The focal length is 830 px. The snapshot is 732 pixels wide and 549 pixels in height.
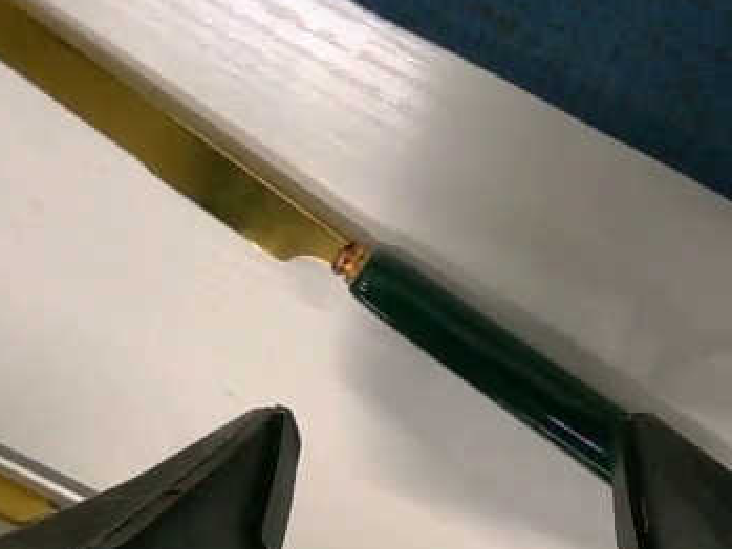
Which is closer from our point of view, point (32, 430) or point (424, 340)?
point (424, 340)

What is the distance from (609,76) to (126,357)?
128 mm

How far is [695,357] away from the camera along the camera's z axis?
0.465 ft

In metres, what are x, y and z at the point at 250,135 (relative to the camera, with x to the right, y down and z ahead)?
(-0.020, -0.025, 0.152)

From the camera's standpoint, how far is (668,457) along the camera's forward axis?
0.366ft

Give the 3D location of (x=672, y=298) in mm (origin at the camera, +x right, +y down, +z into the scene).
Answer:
(53, 4, 138)

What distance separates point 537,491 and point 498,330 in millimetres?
44

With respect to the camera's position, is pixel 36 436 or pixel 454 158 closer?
pixel 454 158

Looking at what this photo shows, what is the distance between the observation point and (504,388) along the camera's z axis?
0.154 metres

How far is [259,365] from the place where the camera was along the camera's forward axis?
18.3 centimetres

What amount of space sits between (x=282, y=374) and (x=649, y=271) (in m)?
0.083

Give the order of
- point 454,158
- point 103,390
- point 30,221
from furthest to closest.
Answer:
point 103,390
point 30,221
point 454,158

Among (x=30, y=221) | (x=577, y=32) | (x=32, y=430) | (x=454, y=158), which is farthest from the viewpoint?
(x=32, y=430)

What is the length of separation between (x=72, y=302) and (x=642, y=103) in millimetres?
133

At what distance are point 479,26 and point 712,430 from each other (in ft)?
0.285

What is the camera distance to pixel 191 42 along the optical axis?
0.480 feet

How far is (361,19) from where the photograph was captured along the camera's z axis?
0.435ft

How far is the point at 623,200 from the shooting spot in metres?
0.132

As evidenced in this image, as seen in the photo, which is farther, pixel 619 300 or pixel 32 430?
pixel 32 430

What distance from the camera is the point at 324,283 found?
6.45 inches

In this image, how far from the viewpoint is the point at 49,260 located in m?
0.188

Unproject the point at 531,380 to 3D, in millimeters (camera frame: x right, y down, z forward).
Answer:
(31, 20, 151)
